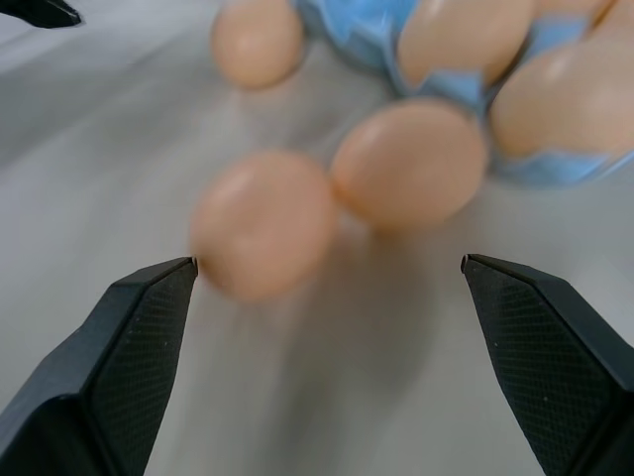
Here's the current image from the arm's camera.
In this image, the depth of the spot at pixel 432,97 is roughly 0.142 meters.
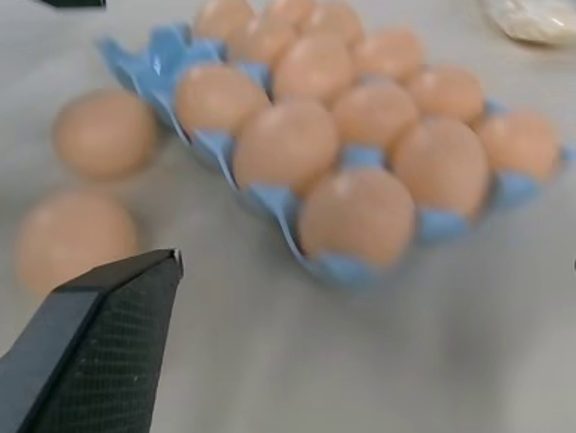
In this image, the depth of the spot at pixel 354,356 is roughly 0.204 meters.
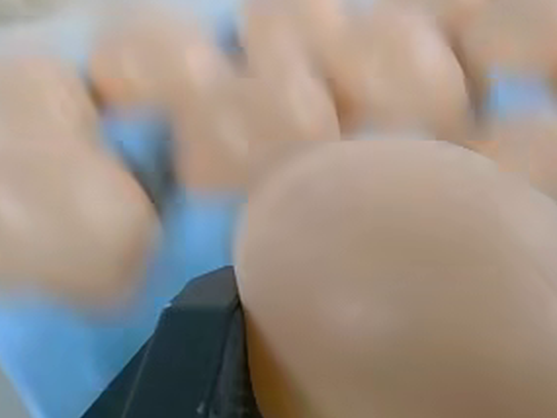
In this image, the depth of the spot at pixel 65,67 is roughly 0.216 meters.
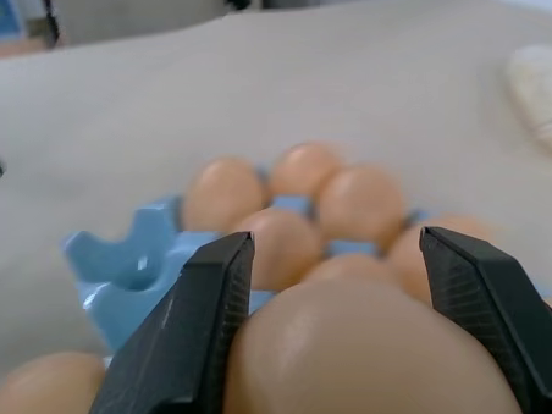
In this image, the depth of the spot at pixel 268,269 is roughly 0.176 meters.
